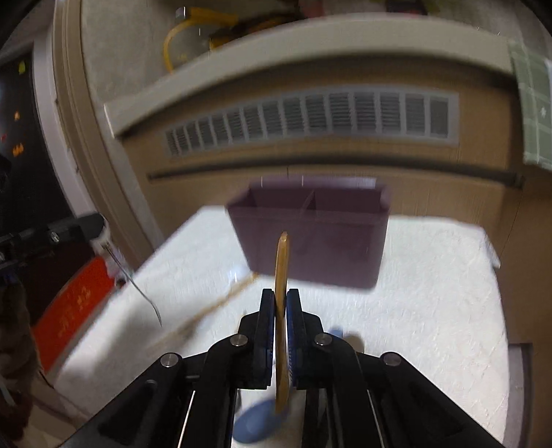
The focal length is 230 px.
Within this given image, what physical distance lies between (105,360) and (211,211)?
396 mm

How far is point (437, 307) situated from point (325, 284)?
0.150 meters

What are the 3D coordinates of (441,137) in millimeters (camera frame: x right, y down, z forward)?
(243, -133, 248)

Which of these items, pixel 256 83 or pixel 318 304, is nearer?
pixel 318 304

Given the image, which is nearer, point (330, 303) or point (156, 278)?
point (330, 303)

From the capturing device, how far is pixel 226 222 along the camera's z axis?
46.2cm

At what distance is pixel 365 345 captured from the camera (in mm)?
196

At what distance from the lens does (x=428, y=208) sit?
31.7 centimetres

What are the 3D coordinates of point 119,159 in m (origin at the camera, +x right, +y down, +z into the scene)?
(-0.473, -0.204, 0.545)

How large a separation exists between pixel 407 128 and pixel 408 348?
11.46 inches

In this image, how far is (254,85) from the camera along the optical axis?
0.327m

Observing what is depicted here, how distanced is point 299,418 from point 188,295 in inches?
9.25

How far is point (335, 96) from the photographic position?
0.289m

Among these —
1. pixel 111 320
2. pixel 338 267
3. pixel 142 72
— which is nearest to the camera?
pixel 338 267

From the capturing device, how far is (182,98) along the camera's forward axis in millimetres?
380

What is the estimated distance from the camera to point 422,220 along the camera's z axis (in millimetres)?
326

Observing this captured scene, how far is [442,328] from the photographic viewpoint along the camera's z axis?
0.177 m

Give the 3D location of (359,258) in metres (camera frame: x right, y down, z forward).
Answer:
(0.091, 0.037, 0.231)

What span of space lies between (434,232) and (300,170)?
0.255m

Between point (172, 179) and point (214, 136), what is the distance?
0.676ft

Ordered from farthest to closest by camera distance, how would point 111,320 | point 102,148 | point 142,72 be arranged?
point 142,72 → point 102,148 → point 111,320

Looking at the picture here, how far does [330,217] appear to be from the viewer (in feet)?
0.716
